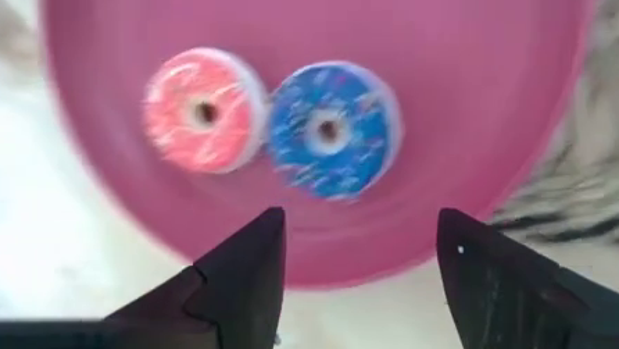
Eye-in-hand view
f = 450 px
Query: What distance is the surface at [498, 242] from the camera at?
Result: 8.2 cm
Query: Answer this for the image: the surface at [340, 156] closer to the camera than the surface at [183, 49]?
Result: yes
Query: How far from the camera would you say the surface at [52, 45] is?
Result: 18.7 cm
